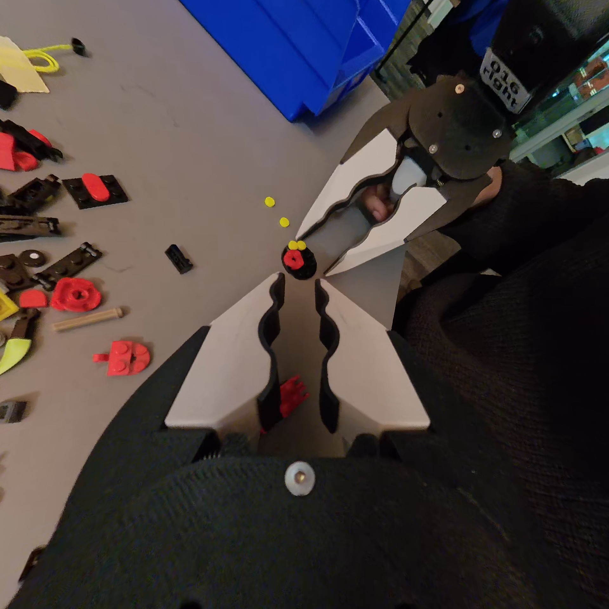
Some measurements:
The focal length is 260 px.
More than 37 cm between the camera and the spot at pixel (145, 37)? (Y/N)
N
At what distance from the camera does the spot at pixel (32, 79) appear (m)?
Around 0.141 m.
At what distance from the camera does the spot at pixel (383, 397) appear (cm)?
Depth: 7.0 cm.
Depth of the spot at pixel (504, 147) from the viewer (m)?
Roughly 0.176 m.
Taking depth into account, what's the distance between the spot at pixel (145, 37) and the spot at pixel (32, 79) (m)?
About 0.100 m.
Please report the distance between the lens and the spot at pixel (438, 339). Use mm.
The spot at pixel (438, 339) sits about 219 mm away.
